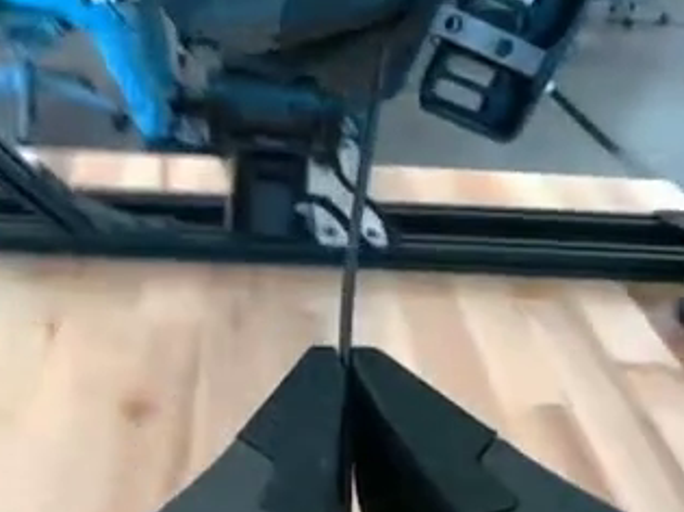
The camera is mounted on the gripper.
From where this photo was taken, how far away is the point at 663,434, in m?

0.413 meters

Is the point at 218,372 farther from the camera than the point at 576,77?

no

Work out which of the point at 320,389 and the point at 570,352 is closer to the camera.

the point at 320,389

Please tell me the depth of the point at 122,291 as seen from the camera. (Unit: m)

0.464 meters

Let me know the depth of the point at 266,116. (Unit: m)

0.457 meters

